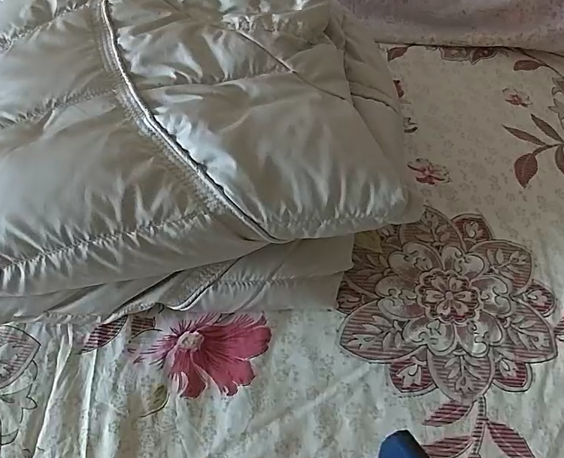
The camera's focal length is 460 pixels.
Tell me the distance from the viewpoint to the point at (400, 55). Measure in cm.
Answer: 39.1 cm
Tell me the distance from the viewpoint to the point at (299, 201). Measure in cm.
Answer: 21.2 cm
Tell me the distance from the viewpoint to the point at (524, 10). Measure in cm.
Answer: 39.7 cm
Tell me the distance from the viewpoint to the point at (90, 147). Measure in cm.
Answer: 21.4 cm
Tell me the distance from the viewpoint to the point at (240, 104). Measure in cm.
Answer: 22.4 cm
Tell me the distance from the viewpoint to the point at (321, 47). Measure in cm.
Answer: 26.4 cm
